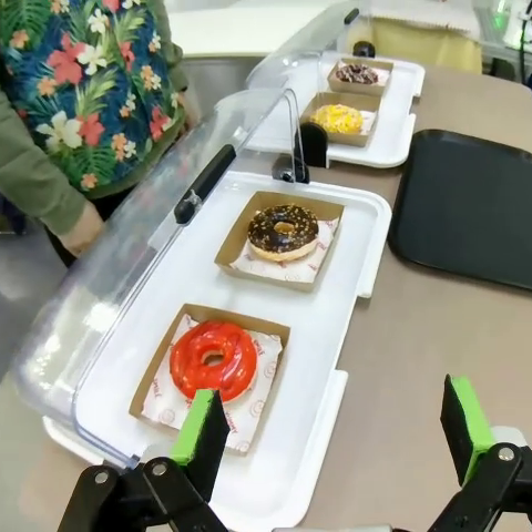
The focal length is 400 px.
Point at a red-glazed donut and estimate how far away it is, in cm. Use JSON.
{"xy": [210, 338], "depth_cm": 40.6}
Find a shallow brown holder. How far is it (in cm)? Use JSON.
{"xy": [262, 200], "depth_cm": 56.7}
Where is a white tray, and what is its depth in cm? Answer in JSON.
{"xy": [264, 487], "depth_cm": 34.0}
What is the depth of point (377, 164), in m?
0.61
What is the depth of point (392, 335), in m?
0.45
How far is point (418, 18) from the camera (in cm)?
128.8
